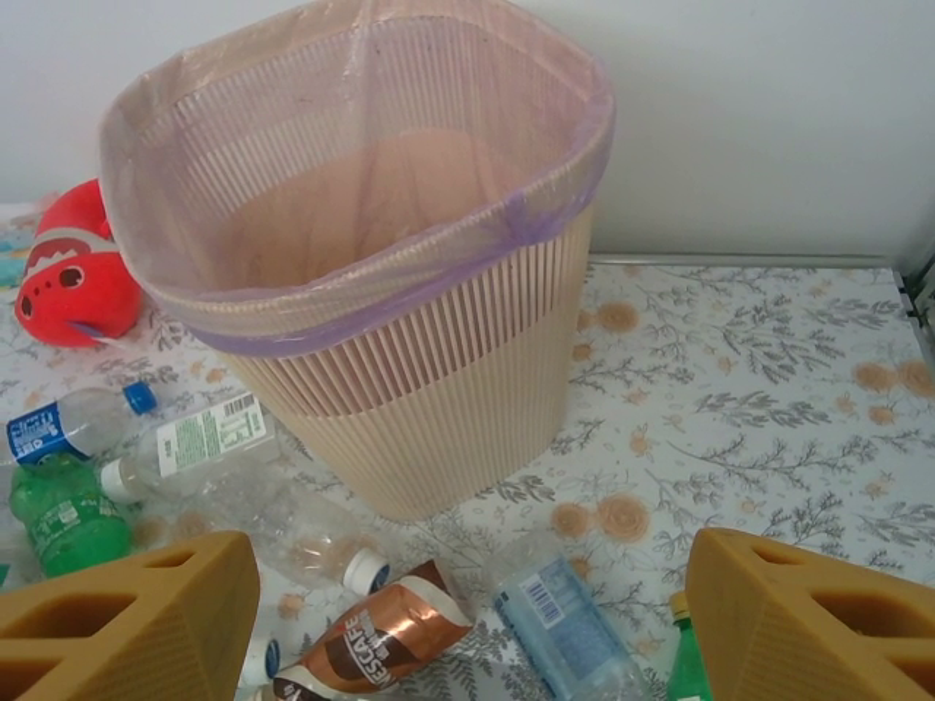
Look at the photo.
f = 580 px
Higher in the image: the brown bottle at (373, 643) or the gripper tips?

The gripper tips.

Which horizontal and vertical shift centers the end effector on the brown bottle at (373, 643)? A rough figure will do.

2 in to the left and 10 in down.

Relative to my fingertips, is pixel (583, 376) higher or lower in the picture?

Higher.

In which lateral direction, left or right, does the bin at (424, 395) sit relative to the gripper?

Left.

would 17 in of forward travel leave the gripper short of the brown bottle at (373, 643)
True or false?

False.

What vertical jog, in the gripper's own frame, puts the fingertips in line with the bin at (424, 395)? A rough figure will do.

3 in down.

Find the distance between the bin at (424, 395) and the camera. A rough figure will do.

Approximately 12 in.

